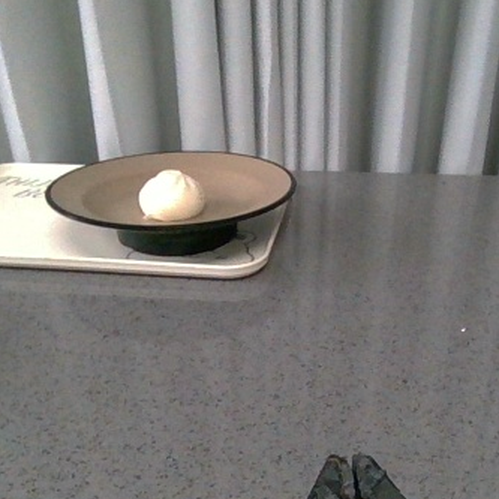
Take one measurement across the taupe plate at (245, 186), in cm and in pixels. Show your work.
True size ≈ 20.1 cm
Edge pixels: (48, 203), (282, 203)
Size in the image = 282 - 48 = 234 px
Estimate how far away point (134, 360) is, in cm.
39.1
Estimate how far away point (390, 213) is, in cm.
64.3
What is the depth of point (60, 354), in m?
0.399
